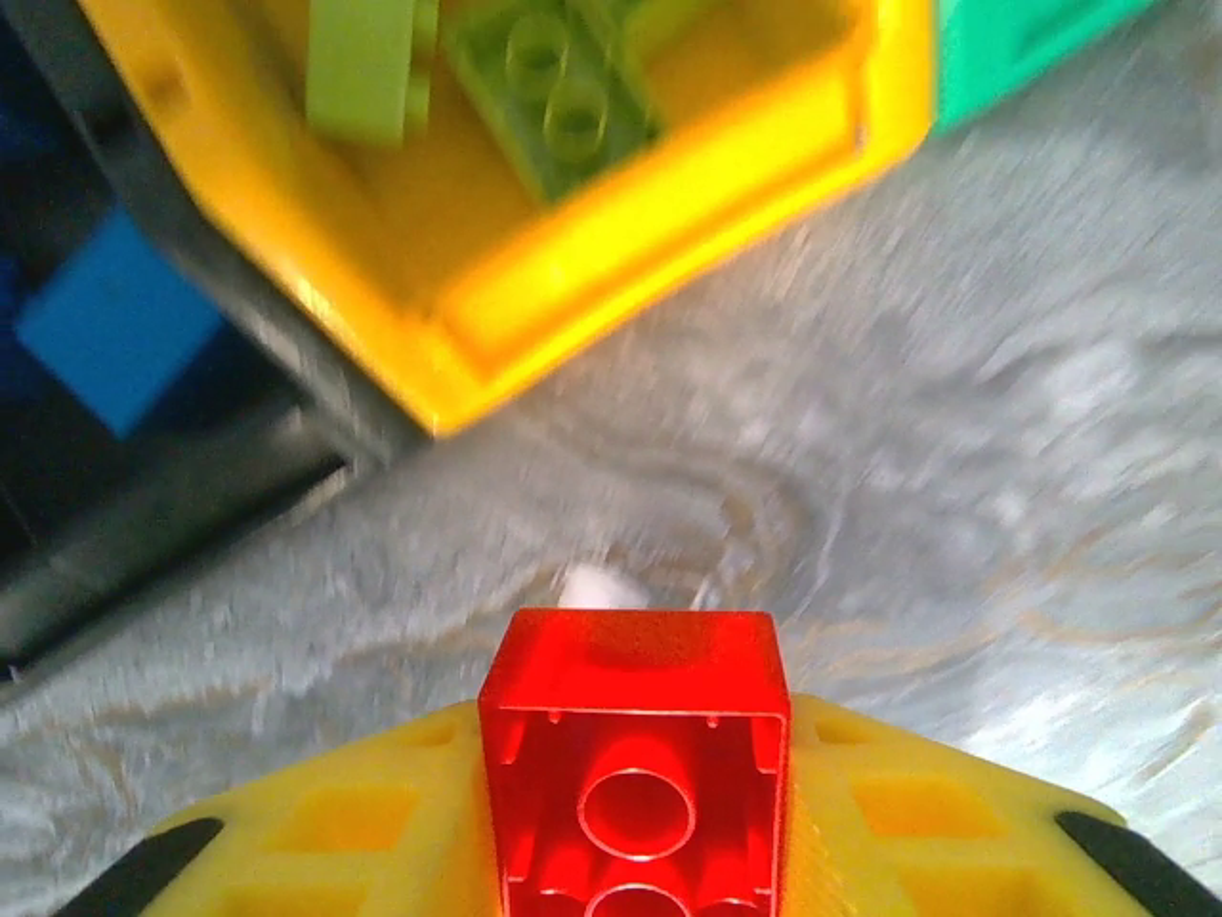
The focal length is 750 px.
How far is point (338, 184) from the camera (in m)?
0.15
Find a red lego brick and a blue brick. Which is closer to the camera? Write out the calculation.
Red lego brick: pixel (634, 761), depth ≈ 8.0 cm
Blue brick: pixel (115, 344), depth ≈ 15.6 cm
Comparison: 8.0 < 15.6
Closer to the camera: red lego brick
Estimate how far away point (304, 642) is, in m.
0.19
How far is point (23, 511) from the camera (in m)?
0.19
